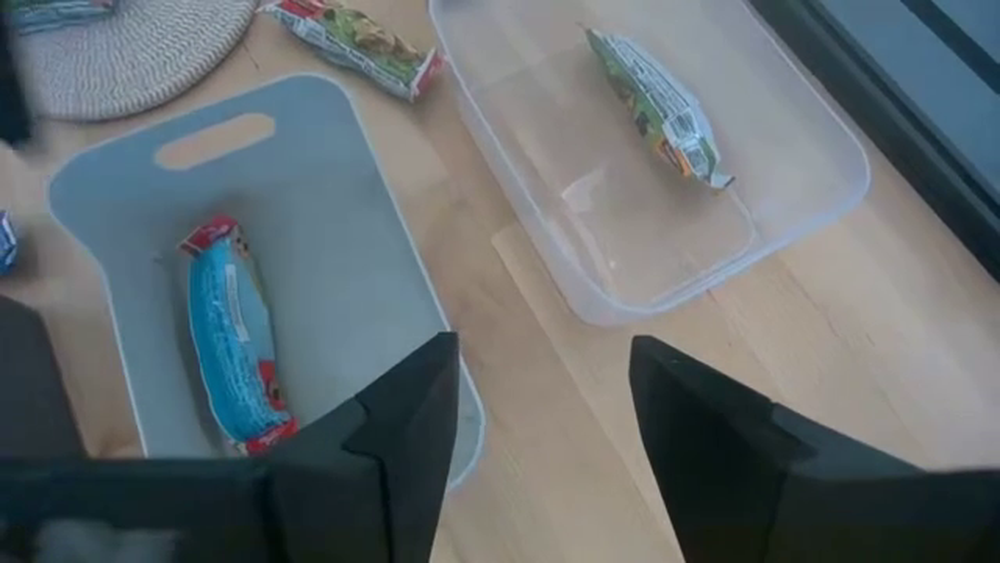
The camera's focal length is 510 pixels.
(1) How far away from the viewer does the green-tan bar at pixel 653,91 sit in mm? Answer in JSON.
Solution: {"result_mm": 291}
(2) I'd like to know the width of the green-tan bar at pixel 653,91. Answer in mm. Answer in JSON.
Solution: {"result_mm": 32}
